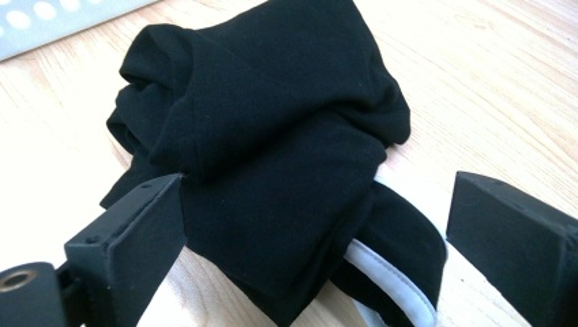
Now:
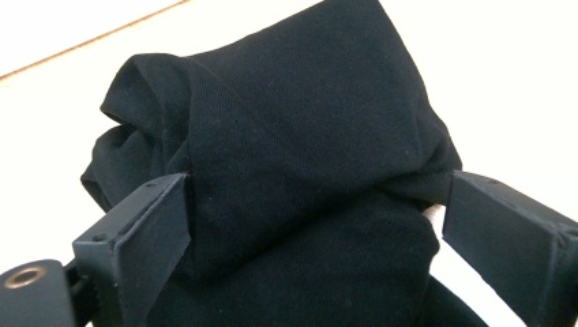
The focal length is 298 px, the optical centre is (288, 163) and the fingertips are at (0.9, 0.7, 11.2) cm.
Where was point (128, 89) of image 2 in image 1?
[143, 53]
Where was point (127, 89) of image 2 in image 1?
[142, 54]
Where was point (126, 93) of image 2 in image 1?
[141, 57]
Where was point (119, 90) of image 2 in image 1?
[135, 55]
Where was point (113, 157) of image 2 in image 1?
[136, 101]
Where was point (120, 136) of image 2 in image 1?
[139, 88]
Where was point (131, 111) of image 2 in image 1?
[146, 69]
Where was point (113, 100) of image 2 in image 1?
[131, 63]
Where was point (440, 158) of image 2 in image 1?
[391, 101]
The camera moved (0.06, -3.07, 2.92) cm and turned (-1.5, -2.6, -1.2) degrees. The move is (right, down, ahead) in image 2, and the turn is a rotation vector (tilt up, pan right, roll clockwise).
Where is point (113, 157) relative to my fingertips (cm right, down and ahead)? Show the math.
Match in image 1: (136, 101)
Lens distortion: small
Corrected for the turn = (136, 101) rotated by (1.5, 2.6, 1.2) degrees = (153, 91)
Disparity in y = 91 - 157 = -66 px
Pixels from centre = 91 - 163 = -72 px
Depth = (focal length × move down - pixels from centre × move ahead) / disparity = (298 × (-3.07) - (-72) × 2.92) / (-66) = (-914.86 - (-210.24)) / (-66) = -704.62 / (-66) = 10.7 cm
Right of the camera = (x - centre x) × depth / focal length = (113 - 288) × 10.7 / 298 = -6.3 cm
Down from the camera = (y - centre y) × depth / focal length = (157 - 163) × 10.7 / 298 = -0.2 cm
Offset = (right, down, depth) - fingertips = (-6.3, -0.2, 10.7) - (0.9, 0.7, 11.2) = (-7.2, -0.9, -0.5) cm
Would the fingertips close on that exact spot? no
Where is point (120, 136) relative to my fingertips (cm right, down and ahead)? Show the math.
Match in image 1: (139, 88)
Lens distortion: small
Corrected for the turn = (139, 88) rotated by (1.5, 2.6, 1.2) degrees = (156, 78)
Disparity in y = 78 - 136 = -58 px
Pixels from centre = 78 - 163 = -85 px
Depth = (focal length × move down - pixels from centre × move ahead) / disparity = (298 × (-3.07) - (-85) × 2.92) / (-58) = (-914.86 - (-248.2)) / (-58) = -666.66 / (-58) = 11.5 cm
Right of the camera = (x - centre x) × depth / focal length = (120 - 288) × 11.5 / 298 = -6.5 cm
Down from the camera = (y - centre y) × depth / focal length = (136 - 163) × 11.5 / 298 = -1.0 cm
Offset = (right, down, depth) - fingertips = (-6.5, -1.0, 11.5) - (0.9, 0.7, 11.2) = (-7.4, -1.7, 0.3) cm
Would the fingertips close on that exact spot? no
